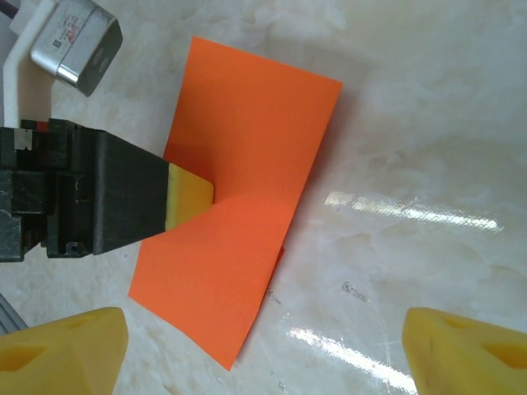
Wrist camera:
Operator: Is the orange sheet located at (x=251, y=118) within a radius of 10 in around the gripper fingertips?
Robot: yep
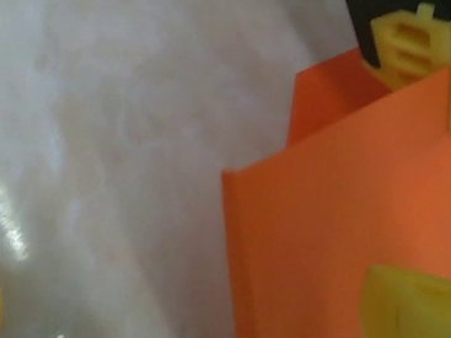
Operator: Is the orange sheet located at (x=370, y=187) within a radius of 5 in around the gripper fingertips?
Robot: yep
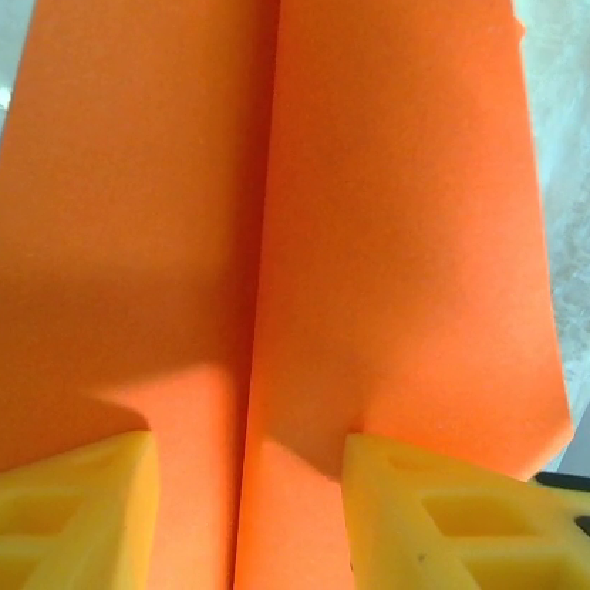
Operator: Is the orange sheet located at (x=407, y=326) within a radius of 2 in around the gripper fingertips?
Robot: yep
